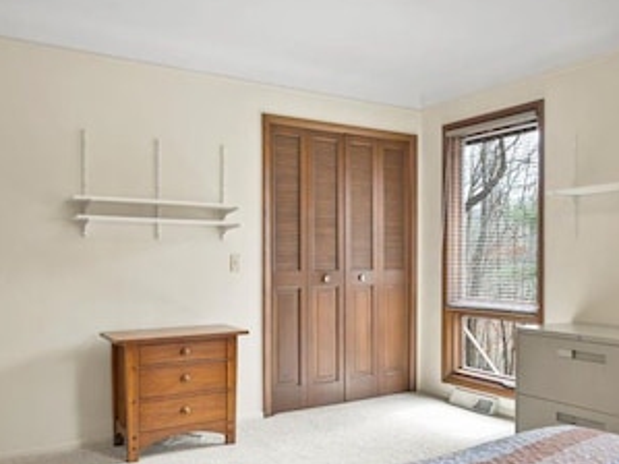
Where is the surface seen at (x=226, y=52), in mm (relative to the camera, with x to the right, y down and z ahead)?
(-500, -1152, 4414)

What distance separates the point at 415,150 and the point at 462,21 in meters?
1.59

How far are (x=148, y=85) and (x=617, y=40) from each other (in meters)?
2.82

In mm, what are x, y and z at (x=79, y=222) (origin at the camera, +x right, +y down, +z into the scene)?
(-1285, -50, 4091)

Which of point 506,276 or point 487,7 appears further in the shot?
point 506,276

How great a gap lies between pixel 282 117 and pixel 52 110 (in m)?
1.40

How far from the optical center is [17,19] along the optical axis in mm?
3889

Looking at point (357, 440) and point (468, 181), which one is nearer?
point (357, 440)

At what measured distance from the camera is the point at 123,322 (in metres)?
4.19

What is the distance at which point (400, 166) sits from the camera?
5.11 metres

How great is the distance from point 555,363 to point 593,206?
1056 millimetres

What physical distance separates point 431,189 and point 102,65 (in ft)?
7.89

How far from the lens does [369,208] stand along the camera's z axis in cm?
497

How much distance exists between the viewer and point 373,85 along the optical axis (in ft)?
16.1

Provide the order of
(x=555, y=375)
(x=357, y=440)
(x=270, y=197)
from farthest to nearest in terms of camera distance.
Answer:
(x=270, y=197)
(x=357, y=440)
(x=555, y=375)

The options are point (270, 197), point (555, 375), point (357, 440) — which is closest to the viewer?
point (555, 375)

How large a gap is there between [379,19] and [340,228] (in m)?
1.66

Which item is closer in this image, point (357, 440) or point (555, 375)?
point (555, 375)

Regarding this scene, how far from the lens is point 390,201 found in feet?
16.6

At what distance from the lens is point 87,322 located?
409 centimetres

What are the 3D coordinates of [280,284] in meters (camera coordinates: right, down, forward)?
(-0.17, 0.37, 4.67)

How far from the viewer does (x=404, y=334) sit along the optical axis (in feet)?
16.8

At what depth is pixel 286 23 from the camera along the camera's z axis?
386 cm
